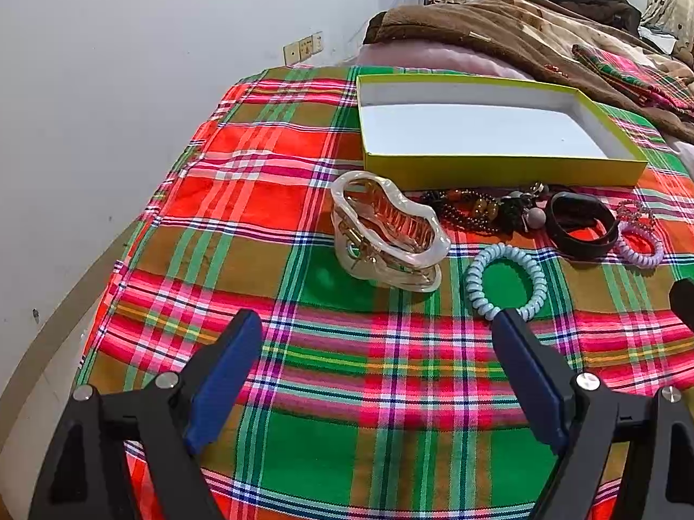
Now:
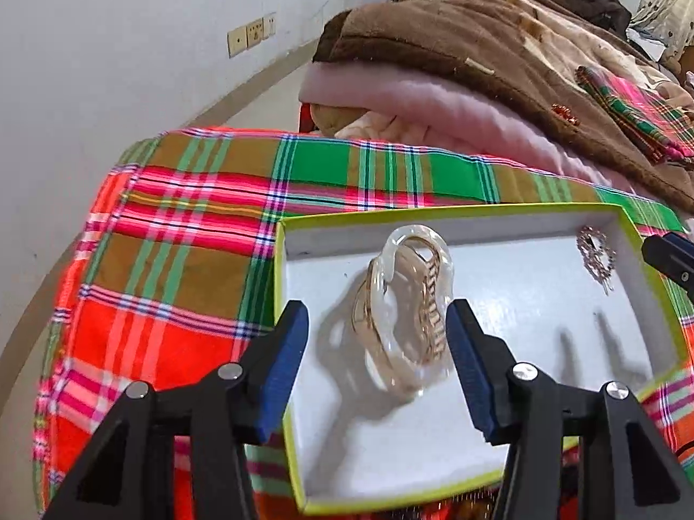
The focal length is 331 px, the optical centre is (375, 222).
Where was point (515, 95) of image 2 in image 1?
[506, 52]
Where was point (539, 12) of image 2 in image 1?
[544, 12]
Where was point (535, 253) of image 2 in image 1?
[513, 109]
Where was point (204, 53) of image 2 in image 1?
[265, 63]
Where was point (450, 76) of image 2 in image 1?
[459, 44]
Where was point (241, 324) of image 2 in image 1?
[332, 125]
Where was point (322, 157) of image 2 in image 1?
[376, 71]
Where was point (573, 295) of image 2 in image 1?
[542, 127]
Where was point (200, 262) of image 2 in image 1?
[306, 106]
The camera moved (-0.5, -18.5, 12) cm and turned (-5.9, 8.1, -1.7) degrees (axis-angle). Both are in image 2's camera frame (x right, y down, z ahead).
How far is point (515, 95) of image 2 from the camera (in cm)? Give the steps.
Match in image 1: (506, 52)
Lens distortion: too large to triangulate
Estimated depth ~ 37.6 cm
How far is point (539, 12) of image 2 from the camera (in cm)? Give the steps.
Match in image 1: (544, 12)
Lens distortion: too large to triangulate
Estimated depth ~ 77.6 cm
